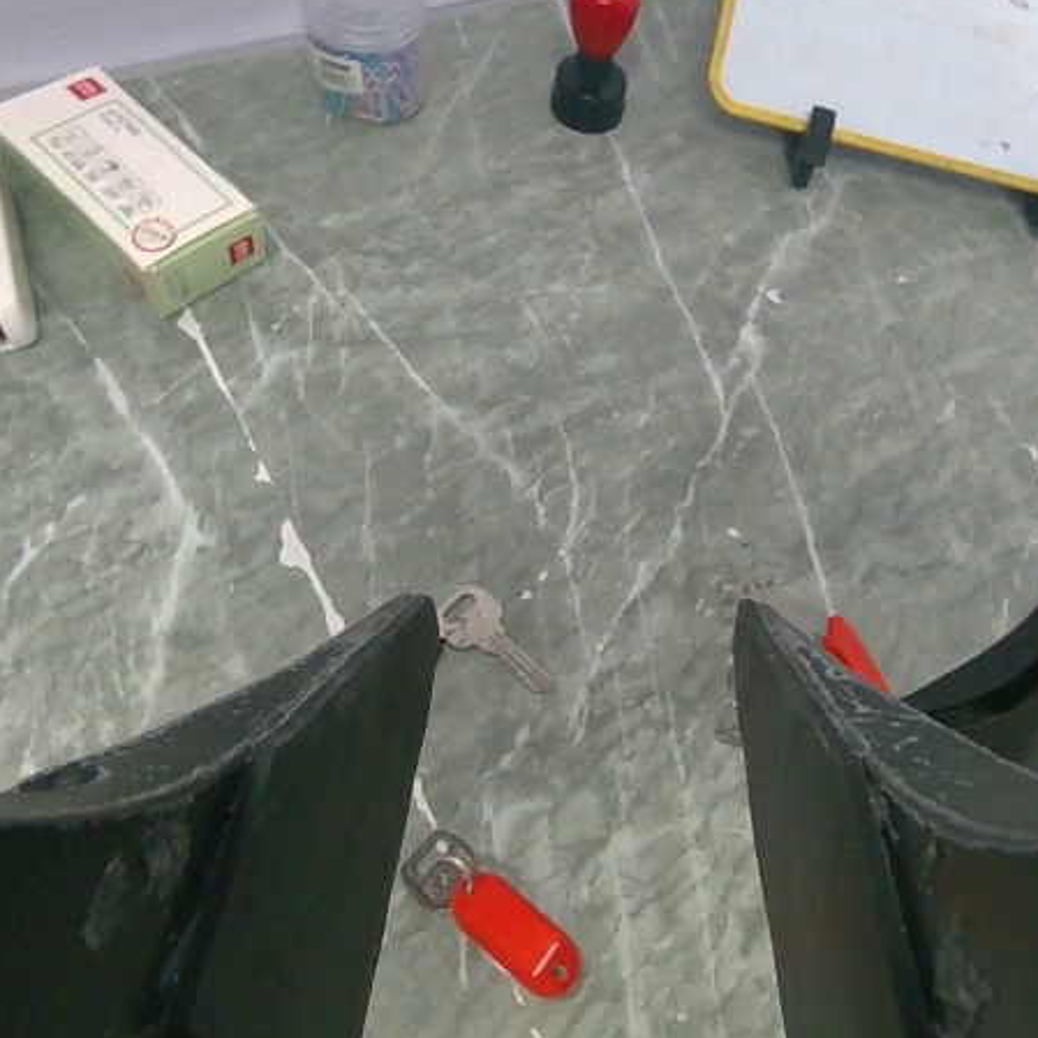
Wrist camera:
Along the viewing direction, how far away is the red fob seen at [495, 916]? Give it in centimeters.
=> About 29.2 cm from the camera.
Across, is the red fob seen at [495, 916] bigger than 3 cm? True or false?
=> false
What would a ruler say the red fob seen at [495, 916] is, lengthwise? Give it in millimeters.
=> 50 mm or so.
